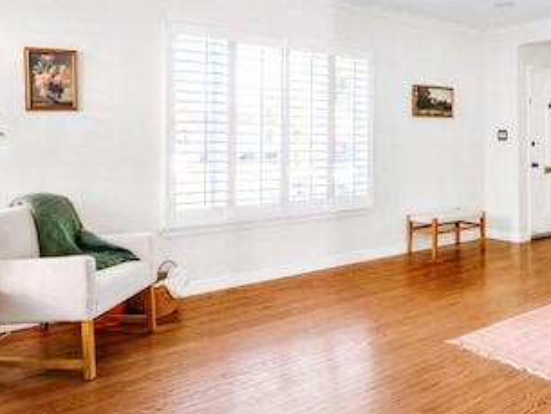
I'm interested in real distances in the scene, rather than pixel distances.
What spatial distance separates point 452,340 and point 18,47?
11.0 feet

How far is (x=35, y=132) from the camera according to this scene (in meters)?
3.75

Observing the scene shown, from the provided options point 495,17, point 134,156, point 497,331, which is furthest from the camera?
point 495,17

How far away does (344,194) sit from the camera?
5.12m

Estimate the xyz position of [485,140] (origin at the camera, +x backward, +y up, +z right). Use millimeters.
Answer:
(-6180, 834, 2635)

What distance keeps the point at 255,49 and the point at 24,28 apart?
1.68 meters

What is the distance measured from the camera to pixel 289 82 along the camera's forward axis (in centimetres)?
465

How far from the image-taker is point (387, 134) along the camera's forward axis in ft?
17.6

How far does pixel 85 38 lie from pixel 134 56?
1.12ft

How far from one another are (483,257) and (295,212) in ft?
6.82

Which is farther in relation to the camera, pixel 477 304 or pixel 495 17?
pixel 495 17

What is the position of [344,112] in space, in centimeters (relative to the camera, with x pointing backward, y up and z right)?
(-502, 93, 69)

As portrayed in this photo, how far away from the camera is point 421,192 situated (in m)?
5.72

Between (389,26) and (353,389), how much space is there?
3.87 m

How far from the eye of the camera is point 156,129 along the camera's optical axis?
4.15 m

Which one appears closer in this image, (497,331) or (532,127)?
(497,331)

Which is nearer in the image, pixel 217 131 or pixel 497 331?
pixel 497 331

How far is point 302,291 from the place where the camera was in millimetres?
4375

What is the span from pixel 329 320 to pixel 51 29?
9.00ft

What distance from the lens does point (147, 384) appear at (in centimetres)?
292

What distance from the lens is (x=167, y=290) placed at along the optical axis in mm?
3813

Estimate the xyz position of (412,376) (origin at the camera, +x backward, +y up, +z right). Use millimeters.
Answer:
(-2774, -877, 733)

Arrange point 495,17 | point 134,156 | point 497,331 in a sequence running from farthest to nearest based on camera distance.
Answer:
point 495,17 > point 134,156 > point 497,331
